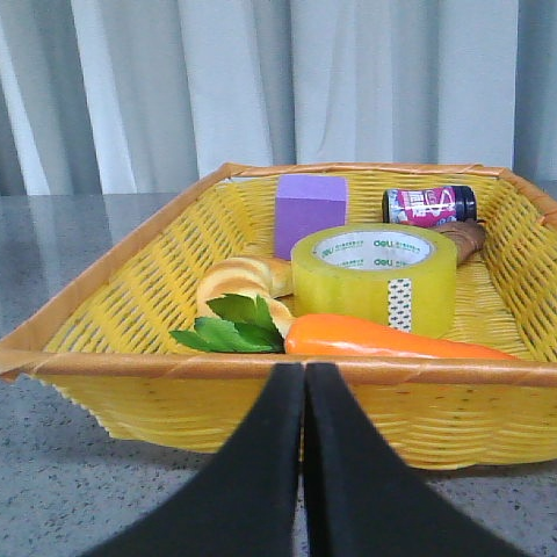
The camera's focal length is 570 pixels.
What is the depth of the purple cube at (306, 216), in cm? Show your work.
Physical span: about 5.9 cm
Edge pixels: (275, 216), (345, 218)
Span in the image = sqrt((345 - 275)^2 + (218 - 216)^2) = 70 px
Depth = focal length * physical span / span in the image = 570 * 5.9 / 70 = 48.0 cm
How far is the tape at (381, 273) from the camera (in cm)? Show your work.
Physical span: about 10.4 cm
Edge pixels: (292, 260), (455, 287)
Span in the image = sqrt((455 - 292)^2 + (287 - 260)^2) = 165 px
Depth = focal length * physical span / span in the image = 570 * 10.4 / 165 = 35.9 cm
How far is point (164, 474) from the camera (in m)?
0.279
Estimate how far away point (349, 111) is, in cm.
70.6
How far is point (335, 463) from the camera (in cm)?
7.5
